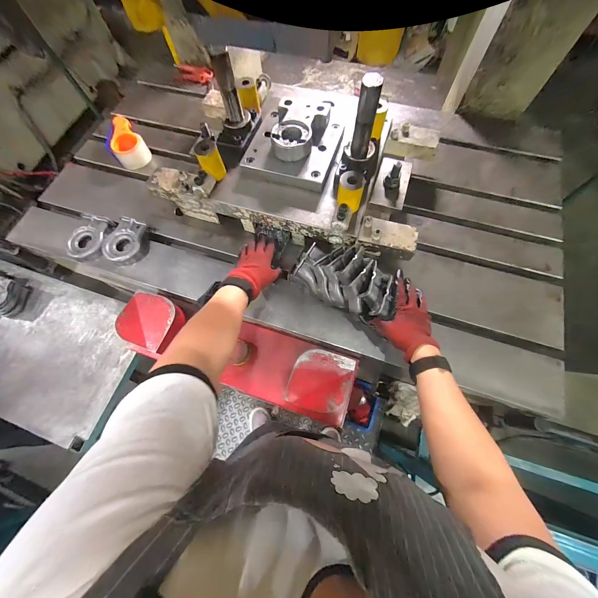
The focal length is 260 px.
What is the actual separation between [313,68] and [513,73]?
107.0cm

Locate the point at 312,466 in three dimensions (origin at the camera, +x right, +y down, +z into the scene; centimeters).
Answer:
(1.3, 16.4, 25.3)

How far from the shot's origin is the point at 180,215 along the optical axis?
2.418 ft

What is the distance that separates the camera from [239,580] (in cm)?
14.5

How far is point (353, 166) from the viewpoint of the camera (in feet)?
1.93

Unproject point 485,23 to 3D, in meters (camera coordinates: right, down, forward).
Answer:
(0.554, -0.820, 0.767)

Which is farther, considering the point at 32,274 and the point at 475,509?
the point at 32,274

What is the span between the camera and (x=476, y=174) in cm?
70.1

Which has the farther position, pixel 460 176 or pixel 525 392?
pixel 460 176

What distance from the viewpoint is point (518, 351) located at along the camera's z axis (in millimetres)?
552

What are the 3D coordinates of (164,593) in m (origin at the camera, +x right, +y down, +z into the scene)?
(-0.065, 0.142, 0.124)

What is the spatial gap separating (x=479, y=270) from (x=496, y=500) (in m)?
0.46

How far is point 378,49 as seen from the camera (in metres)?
0.31

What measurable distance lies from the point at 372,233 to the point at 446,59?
2.42 metres

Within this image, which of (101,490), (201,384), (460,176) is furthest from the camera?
(460,176)

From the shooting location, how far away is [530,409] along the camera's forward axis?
521mm

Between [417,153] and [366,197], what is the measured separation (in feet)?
0.73

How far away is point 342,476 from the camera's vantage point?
253mm

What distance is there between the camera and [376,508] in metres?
0.23

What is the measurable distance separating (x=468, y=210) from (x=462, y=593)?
732 mm

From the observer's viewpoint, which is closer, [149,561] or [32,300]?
[149,561]

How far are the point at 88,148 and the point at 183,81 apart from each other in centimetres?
42.1

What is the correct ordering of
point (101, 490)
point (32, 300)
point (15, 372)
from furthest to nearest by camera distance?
point (32, 300) → point (15, 372) → point (101, 490)
